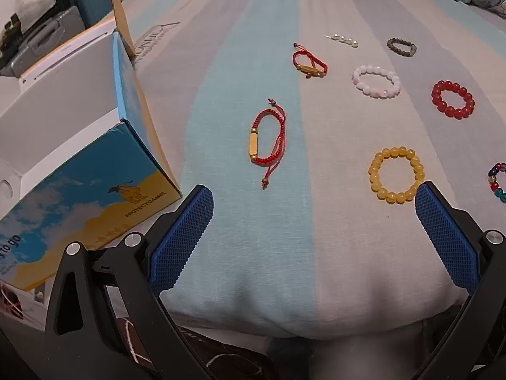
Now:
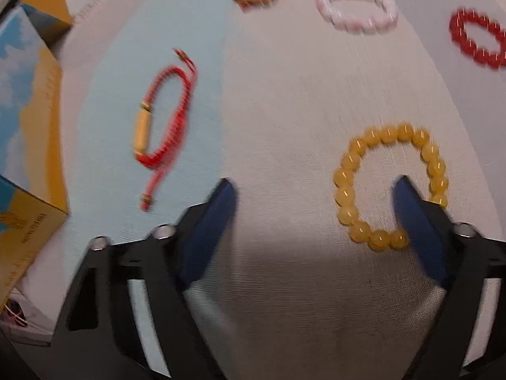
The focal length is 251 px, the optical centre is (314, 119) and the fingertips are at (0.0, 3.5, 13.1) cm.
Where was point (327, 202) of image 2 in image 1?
[365, 181]
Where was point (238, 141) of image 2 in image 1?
[317, 153]
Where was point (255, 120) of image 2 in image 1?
[324, 143]
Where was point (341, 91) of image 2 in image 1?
[369, 131]
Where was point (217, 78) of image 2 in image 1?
[298, 119]
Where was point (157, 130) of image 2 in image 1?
[262, 144]
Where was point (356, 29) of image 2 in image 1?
[376, 96]
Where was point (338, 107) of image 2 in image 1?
[368, 138]
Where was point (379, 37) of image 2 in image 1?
[389, 100]
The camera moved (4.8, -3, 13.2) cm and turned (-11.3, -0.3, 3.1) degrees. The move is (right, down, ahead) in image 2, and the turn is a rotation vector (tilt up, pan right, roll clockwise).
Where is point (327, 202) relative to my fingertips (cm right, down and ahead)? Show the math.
Match in image 1: (365, 181)
Lens distortion: small
With the camera's turn undone = (365, 181) rotated by (11.3, 0.3, -3.1) degrees = (367, 128)
Disparity in y = 128 - 202 = -74 px
Pixels from centre = 128 - 119 = 9 px
Depth = (focal length * move down - pixels from centre * move ahead) / disparity = (251 * (-3) - 9 * 13.2) / (-74) = (-753 - 118.8) / (-74) = -871.8 / (-74) = 11.8 cm
Right of the camera ≈ 0.6 cm
Down from the camera ≈ 4.1 cm
From the fingertips = (right, down, depth) - fingertips = (0.6, 4.1, 11.8) - (0.0, 3.5, 13.1) = (0.6, 0.6, -1.3) cm
Between the fingers? yes
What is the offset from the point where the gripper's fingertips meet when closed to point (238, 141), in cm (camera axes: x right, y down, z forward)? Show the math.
Match in image 1: (317, 153)
Lens distortion: small
With the camera's turn undone = (317, 153) rotated by (11.3, 0.3, -3.1) degrees = (319, 103)
Disparity in x = 319 - 238 = 81 px
Pixels from centre = 319 - 314 = 5 px
Depth = (focal length * move right - pixels from centre * move ahead) / disparity = (251 * 4.8 - 5 * 13.2) / 81 = (1204.8 - 66) / 81 = 1138.8 / 81 = 14.1 cm
Right of the camera ≈ -4.4 cm
Down from the camera ≈ 1.3 cm
From the fingertips = (right, down, depth) - fingertips = (-4.4, 1.3, 14.1) - (0.0, 3.5, 13.1) = (-4.4, -2.2, 1.0) cm
Between the fingers? no
